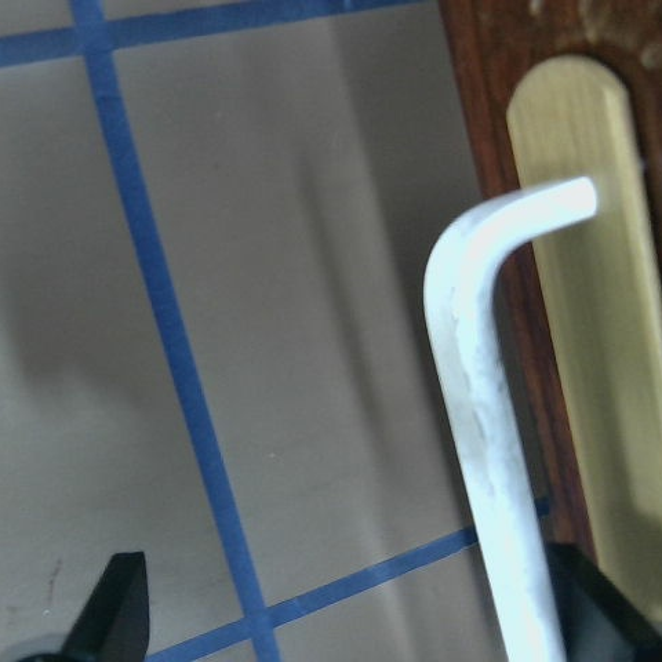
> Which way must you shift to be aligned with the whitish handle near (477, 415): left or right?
Right, that's it.
